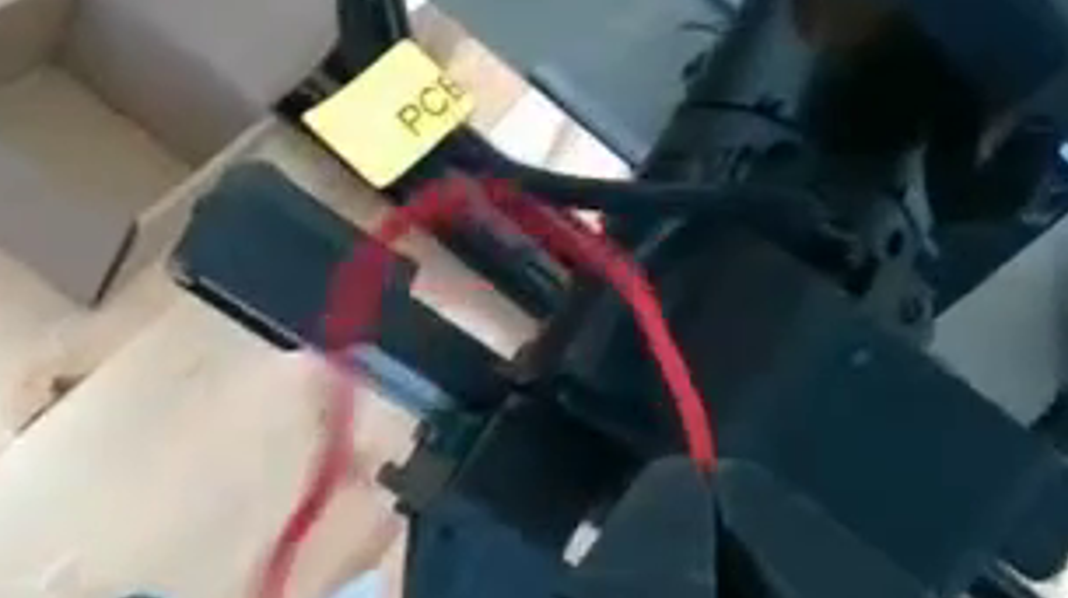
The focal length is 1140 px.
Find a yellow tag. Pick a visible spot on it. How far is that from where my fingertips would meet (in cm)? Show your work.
Where the fingertips would meet: pixel (715, 521), depth ≈ 10.9 cm
Yellow tag: pixel (383, 120), depth ≈ 15.8 cm
Ahead = object depth − fingertip depth = 15.8 − 10.9 = 4.9 cm
Right of the fingertips ≈ -4.1 cm
Down from the fingertips ≈ -4.7 cm
Distance = √(ahead² + right² + down²) = √(4.9² + (-4.1)² + (-4.7)²) = 7.9 cm
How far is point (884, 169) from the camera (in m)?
0.20
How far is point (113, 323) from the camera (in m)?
0.45
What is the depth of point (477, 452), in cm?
19.0
